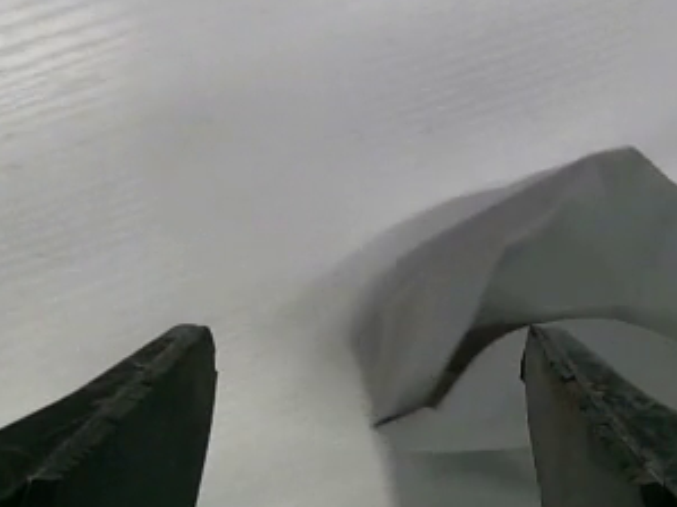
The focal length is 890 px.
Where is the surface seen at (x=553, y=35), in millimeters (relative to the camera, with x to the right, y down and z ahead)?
(63, -63, 253)

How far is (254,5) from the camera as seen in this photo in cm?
24.0

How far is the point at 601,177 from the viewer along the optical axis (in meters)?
0.266

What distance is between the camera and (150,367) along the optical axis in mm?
121

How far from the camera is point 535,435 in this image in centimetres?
13.7

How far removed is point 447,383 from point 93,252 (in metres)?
0.112

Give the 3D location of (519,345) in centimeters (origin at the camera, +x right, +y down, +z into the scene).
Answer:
(5.7, 2.9, 27.6)

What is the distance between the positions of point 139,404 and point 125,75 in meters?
0.152

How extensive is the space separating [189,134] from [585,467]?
172 mm

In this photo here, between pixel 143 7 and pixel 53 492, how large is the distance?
0.585ft

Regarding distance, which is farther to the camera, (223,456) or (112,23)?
(223,456)

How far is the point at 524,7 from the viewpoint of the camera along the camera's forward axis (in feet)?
0.819

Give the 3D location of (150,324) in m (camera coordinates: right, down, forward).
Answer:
(-0.053, 0.020, 0.259)

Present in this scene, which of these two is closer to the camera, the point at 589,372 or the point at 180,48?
the point at 589,372

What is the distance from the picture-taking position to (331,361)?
0.269 meters

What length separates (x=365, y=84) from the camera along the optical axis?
0.818ft

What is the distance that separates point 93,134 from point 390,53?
84mm

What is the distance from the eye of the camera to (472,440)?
0.282m

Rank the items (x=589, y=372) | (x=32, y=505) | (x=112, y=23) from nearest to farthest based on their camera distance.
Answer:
(x=32, y=505) < (x=589, y=372) < (x=112, y=23)

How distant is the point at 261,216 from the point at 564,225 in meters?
0.092

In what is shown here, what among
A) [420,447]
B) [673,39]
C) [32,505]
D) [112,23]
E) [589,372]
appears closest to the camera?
[32,505]

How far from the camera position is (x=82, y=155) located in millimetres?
245

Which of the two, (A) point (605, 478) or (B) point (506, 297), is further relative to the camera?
(B) point (506, 297)
